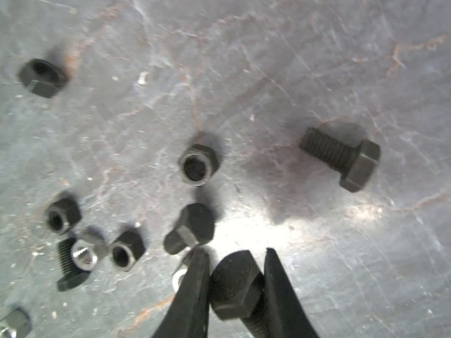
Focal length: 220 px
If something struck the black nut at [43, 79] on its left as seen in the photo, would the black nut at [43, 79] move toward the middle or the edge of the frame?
The middle
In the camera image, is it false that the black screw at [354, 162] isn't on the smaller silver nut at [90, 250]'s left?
No
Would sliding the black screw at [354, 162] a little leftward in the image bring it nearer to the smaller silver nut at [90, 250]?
Yes
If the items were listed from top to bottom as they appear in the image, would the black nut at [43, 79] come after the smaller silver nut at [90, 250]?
No
